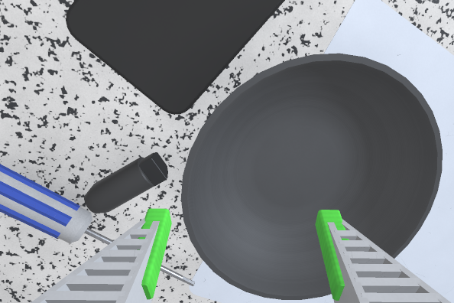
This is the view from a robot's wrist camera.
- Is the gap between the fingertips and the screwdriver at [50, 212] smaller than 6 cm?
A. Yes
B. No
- B
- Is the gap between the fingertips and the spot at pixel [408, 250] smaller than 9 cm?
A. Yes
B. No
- B
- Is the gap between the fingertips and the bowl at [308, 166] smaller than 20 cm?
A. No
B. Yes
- B
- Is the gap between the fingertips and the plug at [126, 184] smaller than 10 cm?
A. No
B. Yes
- B
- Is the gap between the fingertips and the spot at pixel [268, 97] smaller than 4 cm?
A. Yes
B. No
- B
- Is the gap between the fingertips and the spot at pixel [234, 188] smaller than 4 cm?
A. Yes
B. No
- B
